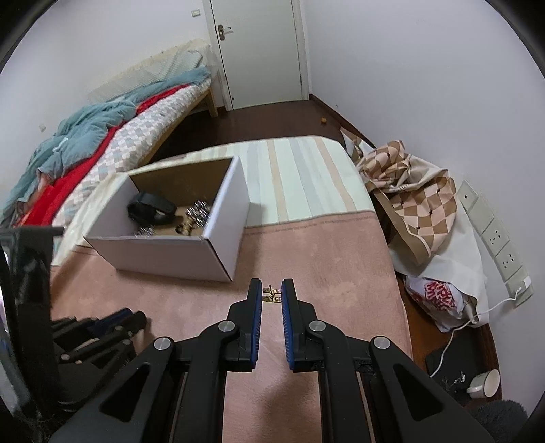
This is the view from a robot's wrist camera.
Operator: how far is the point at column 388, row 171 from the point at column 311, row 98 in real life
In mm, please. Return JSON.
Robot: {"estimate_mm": 1898}
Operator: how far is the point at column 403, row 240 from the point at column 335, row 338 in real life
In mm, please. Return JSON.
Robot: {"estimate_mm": 561}
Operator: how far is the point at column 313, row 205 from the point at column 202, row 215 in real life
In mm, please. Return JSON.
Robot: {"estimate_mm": 139}
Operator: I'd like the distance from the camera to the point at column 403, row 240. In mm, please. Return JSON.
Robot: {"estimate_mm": 506}
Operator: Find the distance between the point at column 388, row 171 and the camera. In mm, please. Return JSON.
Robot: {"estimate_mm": 565}
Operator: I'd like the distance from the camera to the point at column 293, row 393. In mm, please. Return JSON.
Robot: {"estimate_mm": 127}
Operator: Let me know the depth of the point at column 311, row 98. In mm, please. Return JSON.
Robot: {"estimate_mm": 1964}
